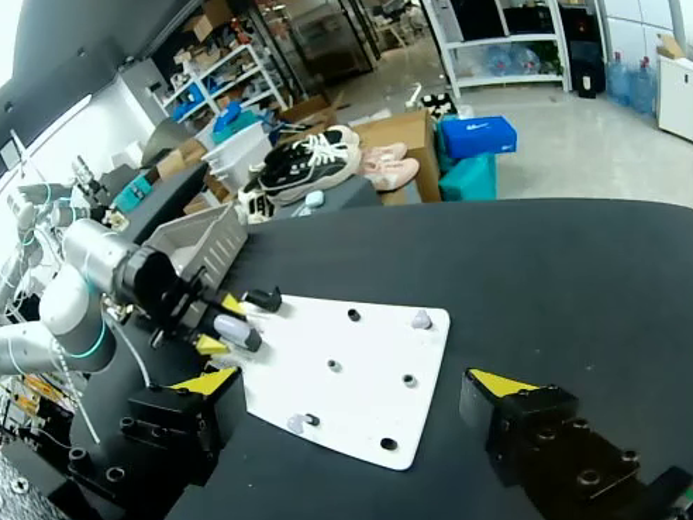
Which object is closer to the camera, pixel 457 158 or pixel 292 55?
pixel 457 158

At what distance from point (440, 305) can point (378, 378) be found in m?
0.099

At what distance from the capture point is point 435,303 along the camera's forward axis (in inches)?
11.79

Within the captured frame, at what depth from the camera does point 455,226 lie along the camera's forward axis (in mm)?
362

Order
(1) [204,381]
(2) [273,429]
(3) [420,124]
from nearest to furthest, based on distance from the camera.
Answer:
(1) [204,381] → (2) [273,429] → (3) [420,124]

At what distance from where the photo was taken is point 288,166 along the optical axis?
2.639 feet

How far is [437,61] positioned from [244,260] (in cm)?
443.3

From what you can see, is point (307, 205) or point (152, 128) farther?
point (152, 128)

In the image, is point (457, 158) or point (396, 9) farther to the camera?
point (396, 9)

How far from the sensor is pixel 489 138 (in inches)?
43.85

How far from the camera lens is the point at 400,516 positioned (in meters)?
0.171

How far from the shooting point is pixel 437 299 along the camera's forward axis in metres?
0.302

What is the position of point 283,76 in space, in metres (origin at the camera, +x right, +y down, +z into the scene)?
(-0.743, -2.140, 2.946)

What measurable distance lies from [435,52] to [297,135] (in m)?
3.050

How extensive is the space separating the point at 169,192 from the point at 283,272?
128.7 centimetres

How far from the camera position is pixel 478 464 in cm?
17.8

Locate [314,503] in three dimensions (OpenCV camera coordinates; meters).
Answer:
(-0.031, 0.222, 0.203)

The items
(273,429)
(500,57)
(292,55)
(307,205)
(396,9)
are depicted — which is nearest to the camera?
(273,429)

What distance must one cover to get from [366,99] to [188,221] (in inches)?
134.28

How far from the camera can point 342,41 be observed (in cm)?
405.8

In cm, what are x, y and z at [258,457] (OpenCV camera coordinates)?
(-9.5, 20.9, 25.5)

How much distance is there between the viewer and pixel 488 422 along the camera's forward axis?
0.241 ft

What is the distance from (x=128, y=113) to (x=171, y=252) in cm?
489.6
